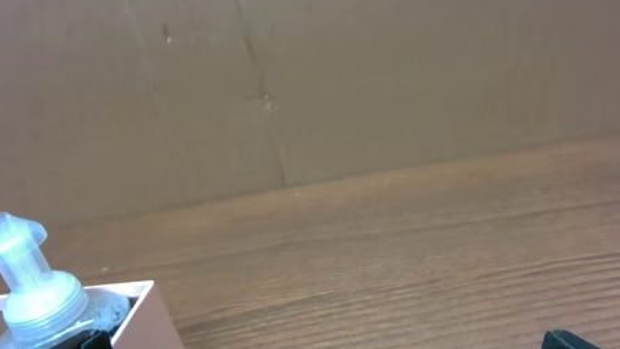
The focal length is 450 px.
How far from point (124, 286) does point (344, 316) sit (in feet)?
0.58

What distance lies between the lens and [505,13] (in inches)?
21.08

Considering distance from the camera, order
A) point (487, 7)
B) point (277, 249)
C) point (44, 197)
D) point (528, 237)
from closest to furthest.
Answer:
point (528, 237), point (277, 249), point (487, 7), point (44, 197)

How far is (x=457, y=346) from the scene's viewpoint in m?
0.32

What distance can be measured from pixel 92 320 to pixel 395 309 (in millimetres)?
228

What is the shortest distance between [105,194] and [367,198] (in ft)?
1.28

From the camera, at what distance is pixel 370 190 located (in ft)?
1.91

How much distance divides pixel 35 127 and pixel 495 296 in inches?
24.56

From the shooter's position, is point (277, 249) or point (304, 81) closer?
point (277, 249)

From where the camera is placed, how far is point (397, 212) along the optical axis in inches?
20.41

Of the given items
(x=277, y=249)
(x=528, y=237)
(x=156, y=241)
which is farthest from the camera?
(x=156, y=241)

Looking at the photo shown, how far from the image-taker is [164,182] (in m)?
0.65

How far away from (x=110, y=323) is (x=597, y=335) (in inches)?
12.89

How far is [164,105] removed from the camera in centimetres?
60.7

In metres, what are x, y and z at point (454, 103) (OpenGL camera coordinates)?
(0.189, 0.092, -0.583)

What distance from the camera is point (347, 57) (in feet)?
1.86

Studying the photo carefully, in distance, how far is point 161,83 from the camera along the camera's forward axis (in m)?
0.60

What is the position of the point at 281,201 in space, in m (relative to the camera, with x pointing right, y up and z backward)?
(-0.039, -0.037, -0.608)

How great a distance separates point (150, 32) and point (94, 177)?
0.765ft

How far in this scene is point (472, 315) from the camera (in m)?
0.34

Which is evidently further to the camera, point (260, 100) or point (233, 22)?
point (260, 100)

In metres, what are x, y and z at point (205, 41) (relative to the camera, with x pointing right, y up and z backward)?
(-0.132, 0.167, -0.572)

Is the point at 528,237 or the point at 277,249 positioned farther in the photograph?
the point at 277,249
